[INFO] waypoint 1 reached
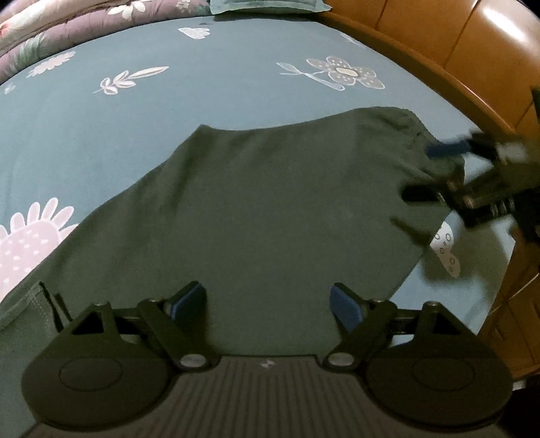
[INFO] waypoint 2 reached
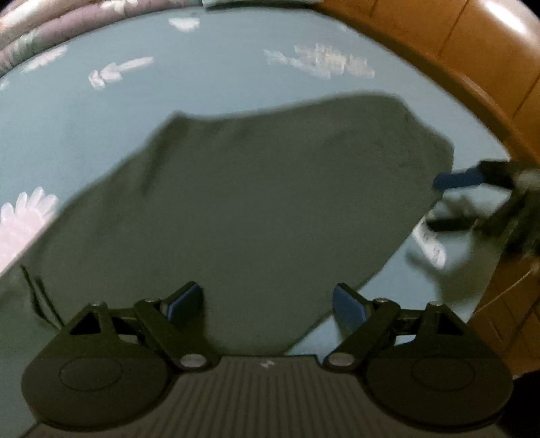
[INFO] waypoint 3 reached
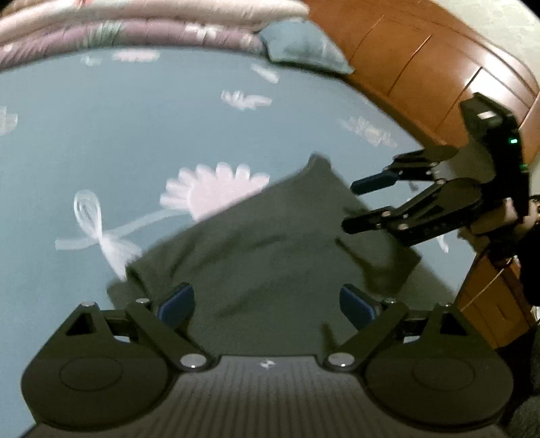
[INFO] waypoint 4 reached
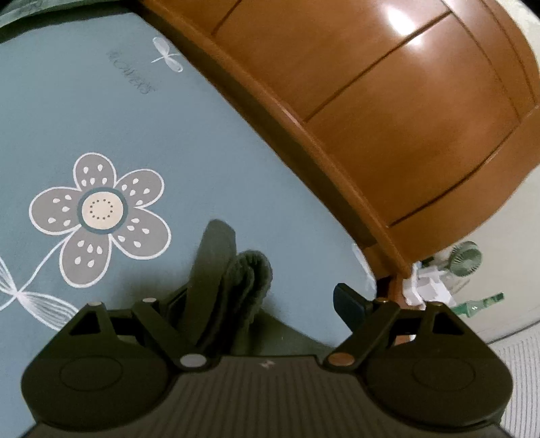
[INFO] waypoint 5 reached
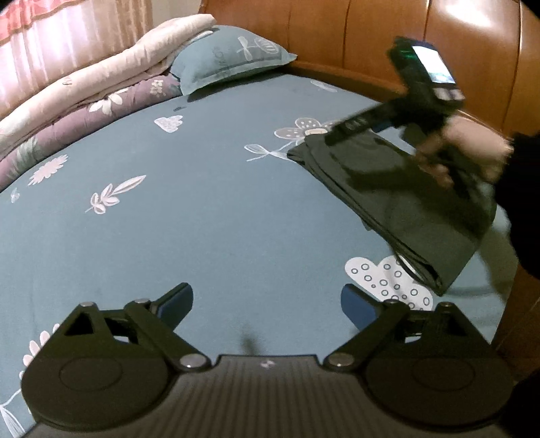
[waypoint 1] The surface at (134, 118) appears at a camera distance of 24.1 centimetres.
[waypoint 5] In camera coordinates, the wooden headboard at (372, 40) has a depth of 52.4 centimetres.
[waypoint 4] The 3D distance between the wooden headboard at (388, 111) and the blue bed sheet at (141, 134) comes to 37.2 centimetres.
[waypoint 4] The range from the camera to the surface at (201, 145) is 31.6 centimetres.
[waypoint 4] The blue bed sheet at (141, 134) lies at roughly 26.3 centimetres from the camera.
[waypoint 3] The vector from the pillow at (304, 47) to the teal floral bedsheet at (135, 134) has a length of 80.9 centimetres.
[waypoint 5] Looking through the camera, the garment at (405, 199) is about 30.3 centimetres away.
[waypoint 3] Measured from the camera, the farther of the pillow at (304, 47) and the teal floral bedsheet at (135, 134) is the pillow.
